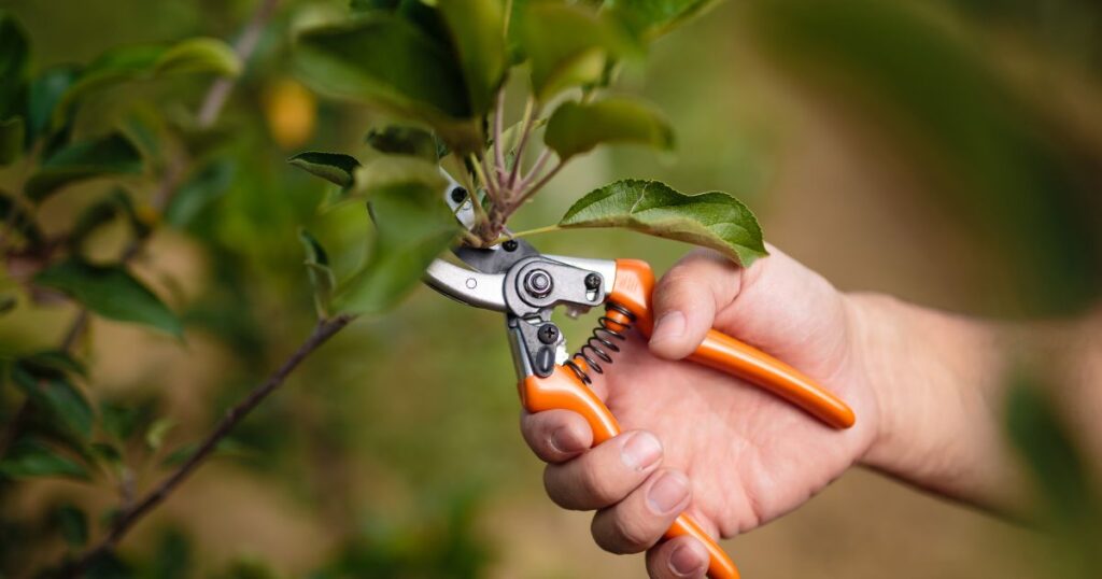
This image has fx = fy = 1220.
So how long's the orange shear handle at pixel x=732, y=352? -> It's about 4.3 inches long.
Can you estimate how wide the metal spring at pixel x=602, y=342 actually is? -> About 0.5 inches.
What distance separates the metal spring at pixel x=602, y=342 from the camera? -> The metal spring at pixel x=602, y=342 sits about 18.7 inches away.
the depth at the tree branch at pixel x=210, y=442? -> Looks like 17.7 inches.
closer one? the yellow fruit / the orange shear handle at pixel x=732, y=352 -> the orange shear handle
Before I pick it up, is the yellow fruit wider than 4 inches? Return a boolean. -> false
